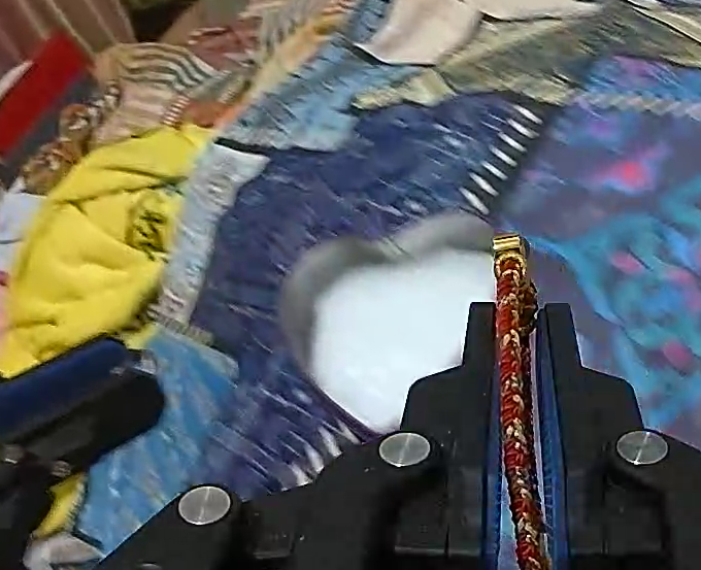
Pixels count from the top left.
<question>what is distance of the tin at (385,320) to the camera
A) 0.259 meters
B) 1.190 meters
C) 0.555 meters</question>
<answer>A) 0.259 meters</answer>
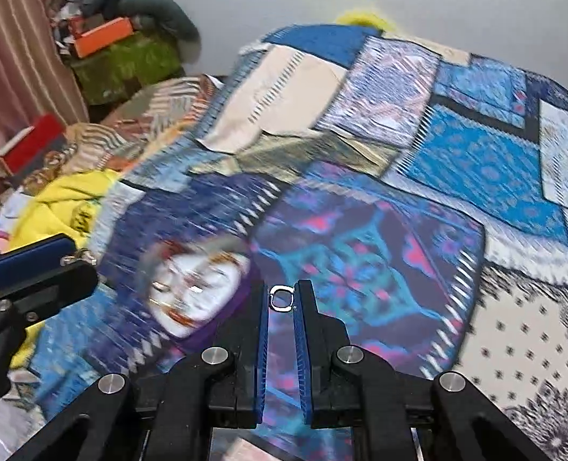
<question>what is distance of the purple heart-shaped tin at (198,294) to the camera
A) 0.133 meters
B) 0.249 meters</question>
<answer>B) 0.249 meters</answer>
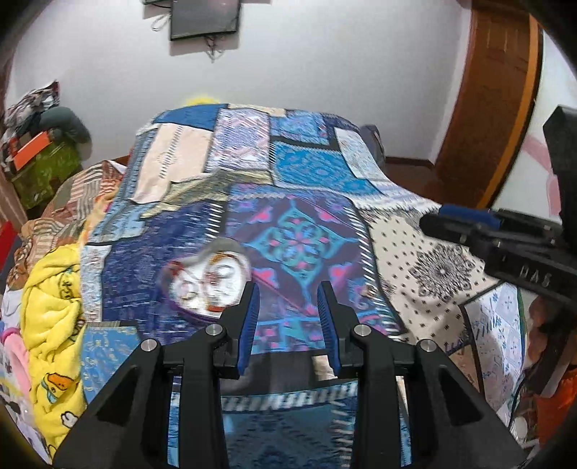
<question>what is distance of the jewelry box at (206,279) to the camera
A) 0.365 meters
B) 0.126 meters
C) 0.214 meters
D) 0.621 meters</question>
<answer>C) 0.214 meters</answer>
